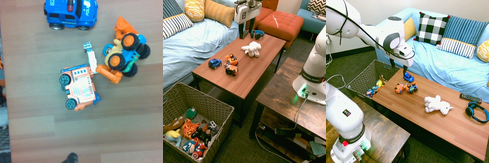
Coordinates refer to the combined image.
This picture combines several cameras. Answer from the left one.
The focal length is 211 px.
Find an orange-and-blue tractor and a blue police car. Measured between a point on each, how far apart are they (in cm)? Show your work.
Orange-and-blue tractor: at (126, 56), depth ≈ 30.9 cm
Blue police car: at (70, 13), depth ≈ 31.9 cm
Difference across the image ≈ 10.5 cm
Depth difference = 31.9 − 30.9 = 1.0 cm
Distance = √(difference across the image² + depth difference²) = √(10.5² + 1.0²) = 10.5 cm
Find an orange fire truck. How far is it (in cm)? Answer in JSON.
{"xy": [79, 89], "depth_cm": 33.7}
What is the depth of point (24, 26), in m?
0.375
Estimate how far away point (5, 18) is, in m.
0.376
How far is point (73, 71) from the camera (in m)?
0.339
